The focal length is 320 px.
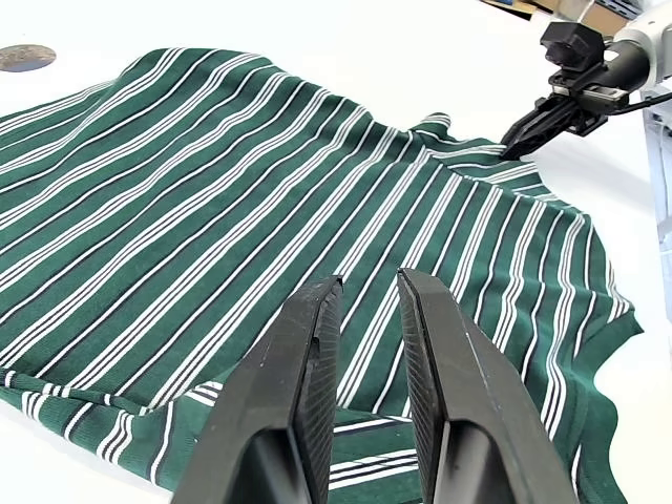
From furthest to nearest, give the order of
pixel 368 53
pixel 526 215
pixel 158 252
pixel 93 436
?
pixel 368 53, pixel 526 215, pixel 158 252, pixel 93 436

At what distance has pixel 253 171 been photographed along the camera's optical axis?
11.54 inches

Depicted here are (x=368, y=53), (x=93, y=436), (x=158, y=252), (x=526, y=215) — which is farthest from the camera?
(x=368, y=53)

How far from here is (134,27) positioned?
0.391 metres

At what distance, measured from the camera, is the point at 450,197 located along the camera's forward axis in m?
0.312

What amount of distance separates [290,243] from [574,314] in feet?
0.759

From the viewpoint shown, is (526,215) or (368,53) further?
(368,53)

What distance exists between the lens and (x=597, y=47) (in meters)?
0.307

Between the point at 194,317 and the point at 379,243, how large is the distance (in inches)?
5.92

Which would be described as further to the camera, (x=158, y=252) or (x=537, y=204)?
(x=537, y=204)

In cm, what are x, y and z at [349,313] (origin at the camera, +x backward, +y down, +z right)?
(-22.6, 3.2, 0.3)

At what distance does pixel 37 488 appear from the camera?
5.61 inches

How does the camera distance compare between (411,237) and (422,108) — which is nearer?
(411,237)

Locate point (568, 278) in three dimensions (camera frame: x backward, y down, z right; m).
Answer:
(-0.273, 0.008, 0.191)

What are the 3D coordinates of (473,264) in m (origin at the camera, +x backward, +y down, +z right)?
(-0.267, -0.004, 0.107)

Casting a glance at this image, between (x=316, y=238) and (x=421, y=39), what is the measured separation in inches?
18.28

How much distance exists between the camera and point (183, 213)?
0.250 m

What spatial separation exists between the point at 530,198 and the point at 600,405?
0.660 ft

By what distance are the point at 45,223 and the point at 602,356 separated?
41.3 cm

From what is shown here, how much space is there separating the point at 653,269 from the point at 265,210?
376mm

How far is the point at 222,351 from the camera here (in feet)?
0.646

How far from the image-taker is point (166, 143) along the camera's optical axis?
291mm

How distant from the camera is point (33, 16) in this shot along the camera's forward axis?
0.358 metres
